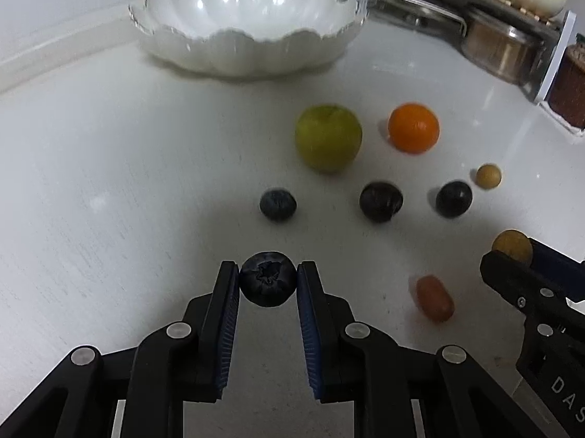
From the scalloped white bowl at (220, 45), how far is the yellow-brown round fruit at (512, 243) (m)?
0.258 meters
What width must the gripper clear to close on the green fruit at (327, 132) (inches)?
1.8 inches
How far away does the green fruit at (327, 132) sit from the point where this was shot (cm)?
20.3 centimeters
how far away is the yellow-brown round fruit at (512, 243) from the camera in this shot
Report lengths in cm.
12.9 centimeters
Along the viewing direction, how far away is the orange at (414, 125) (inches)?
9.2 inches
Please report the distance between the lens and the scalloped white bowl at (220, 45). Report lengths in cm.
25.4 centimeters
